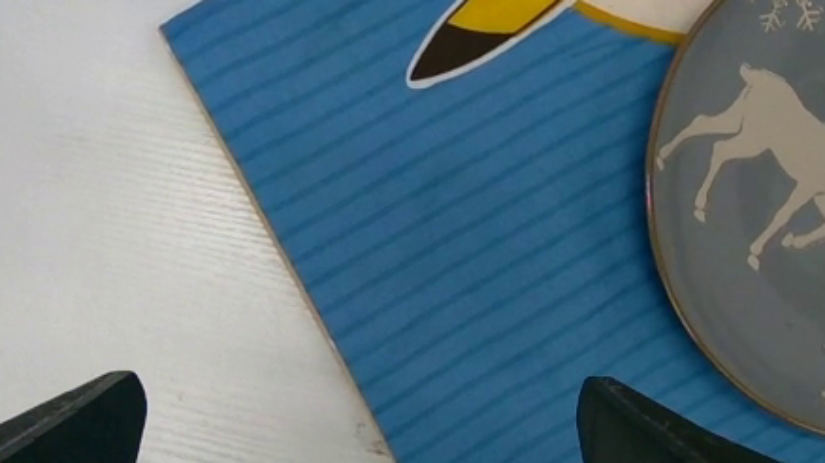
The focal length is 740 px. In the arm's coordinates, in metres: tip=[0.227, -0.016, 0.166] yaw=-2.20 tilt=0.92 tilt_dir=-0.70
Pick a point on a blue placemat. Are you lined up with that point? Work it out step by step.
Blue placemat: at (456, 219)
Going straight down, the gripper lands at: (338, 360)
Offset right in the image ≈ 0.049 m
Offset up in the image ≈ 0.059 m
Image right, in the arm's axes = (cos(yaw), sin(yaw)) = (cos(-2.20), sin(-2.20)) = (-0.589, -0.808)
Image up, in the arm's axes = (-sin(yaw), cos(yaw)) = (0.808, -0.589)
Move = offset right × image right + offset up × image up = 0.049 × (-0.589, -0.808) + 0.059 × (0.808, -0.589) = (0.019, -0.074) m
Goal = tip + move = (0.227, -0.016) + (0.019, -0.074) = (0.246, -0.090) m
Distance to move = √(0.019² + (-0.074)²) = 0.076 m
Lined up (within 0.02 m)? 0.076 ≥ 0.02, so no
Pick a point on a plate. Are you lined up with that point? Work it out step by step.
Plate: at (824, 147)
Going straight down, the gripper lands at: (338, 360)
Offset right in the image ≈ 0.207 m
Offset up in the image ≈ 0.093 m
Image right, in the arm's axes = (cos(yaw), sin(yaw)) = (cos(-2.20), sin(-2.20)) = (-0.589, -0.808)
Image up, in the arm's axes = (-sin(yaw), cos(yaw)) = (0.808, -0.589)
Move = offset right × image right + offset up × image up = 0.207 × (-0.589, -0.808) + 0.093 × (0.808, -0.589) = (-0.047, -0.222) m
Goal = tip + move = (0.227, -0.016) + (-0.047, -0.222) = (0.180, -0.238) m
Distance to move = √((-0.047)² + (-0.222)²) = 0.227 m
Lined up (within 0.02 m)? 0.227 ≥ 0.02, so no
